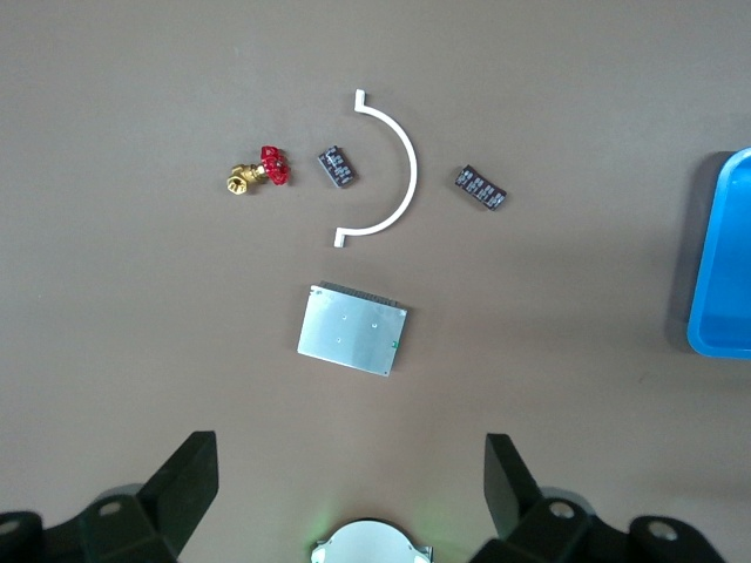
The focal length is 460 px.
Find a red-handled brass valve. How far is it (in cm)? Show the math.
Location: (272, 167)
Edge pixels: (231, 175), (286, 162)
Size in pixels = sqrt((286 - 231)**2 + (175 - 162)**2) = 57 px
Actual size ~ 7.3 cm
Distance from the camera = focal length * actual size / size in pixels = 460 * 7.3 / 57 = 58.9 cm
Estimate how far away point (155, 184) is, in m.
0.62
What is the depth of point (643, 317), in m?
0.61
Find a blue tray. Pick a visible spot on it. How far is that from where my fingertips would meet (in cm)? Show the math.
Where the fingertips would meet: pixel (350, 458), depth ~ 16.4 cm
Blue tray: pixel (721, 310), depth ~ 60.2 cm
Ahead = object depth - fingertip depth = 60.2 - 16.4 = 43.8 cm
Right of the fingertips ~ 46.7 cm
Down from the fingertips ~ -3.1 cm
Straight-line distance = sqrt(ahead**2 + right**2 + down**2) = sqrt(43.8**2 + 46.7**2 + (-3.1)**2) = 64.1 cm
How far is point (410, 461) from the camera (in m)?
0.69
